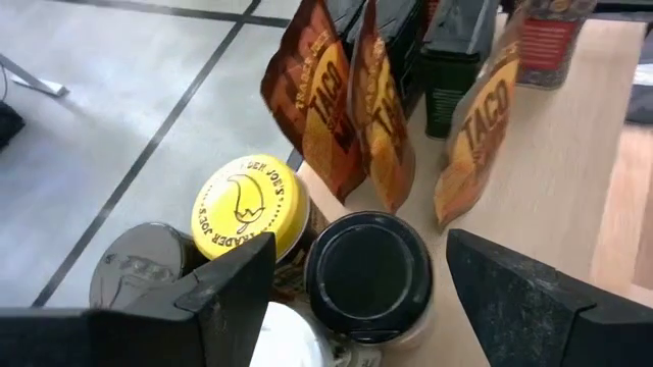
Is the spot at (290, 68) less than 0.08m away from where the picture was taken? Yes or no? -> No.
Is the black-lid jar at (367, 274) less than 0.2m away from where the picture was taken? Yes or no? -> Yes.
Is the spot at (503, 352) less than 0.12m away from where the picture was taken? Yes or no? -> Yes.
